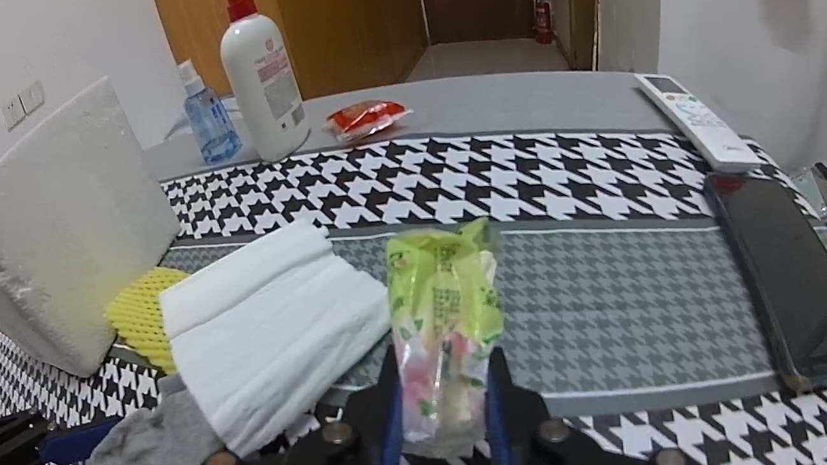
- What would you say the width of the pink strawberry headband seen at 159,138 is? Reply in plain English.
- The camera can't see the pink strawberry headband from here.
- real length of the packet seen at 444,327? Reply in plain English.
- Taking its longest dimension, the packet seen at 444,327 measures about 7.2cm.
